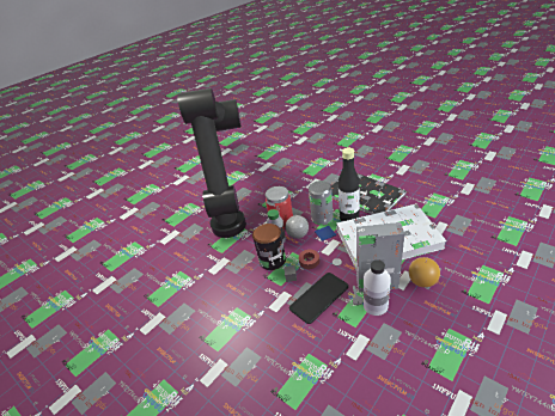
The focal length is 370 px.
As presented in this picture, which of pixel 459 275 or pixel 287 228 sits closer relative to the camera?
pixel 459 275

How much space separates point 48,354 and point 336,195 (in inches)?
34.32

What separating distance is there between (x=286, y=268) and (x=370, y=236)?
0.266 m

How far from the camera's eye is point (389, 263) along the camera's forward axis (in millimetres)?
834

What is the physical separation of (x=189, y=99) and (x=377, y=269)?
63.7 centimetres

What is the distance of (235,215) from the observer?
112.8 centimetres

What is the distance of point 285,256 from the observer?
1009 mm

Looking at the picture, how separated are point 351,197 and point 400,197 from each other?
0.213m

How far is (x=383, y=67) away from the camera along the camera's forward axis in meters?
2.040

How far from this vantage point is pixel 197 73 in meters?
2.337

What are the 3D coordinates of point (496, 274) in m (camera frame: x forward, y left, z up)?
(0.877, -0.543, -0.164)

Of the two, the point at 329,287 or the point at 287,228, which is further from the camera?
the point at 287,228

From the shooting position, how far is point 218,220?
1.121 metres

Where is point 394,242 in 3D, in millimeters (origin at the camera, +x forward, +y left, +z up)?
(792, -254, -74)

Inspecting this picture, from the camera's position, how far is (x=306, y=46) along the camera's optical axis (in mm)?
2502

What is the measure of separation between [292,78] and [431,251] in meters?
1.425

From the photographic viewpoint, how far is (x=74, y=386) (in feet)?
2.702

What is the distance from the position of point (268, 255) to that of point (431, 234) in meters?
0.439

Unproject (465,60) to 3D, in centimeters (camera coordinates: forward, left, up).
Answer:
(197.3, -101.0, 78.8)

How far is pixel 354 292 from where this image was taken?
899 mm
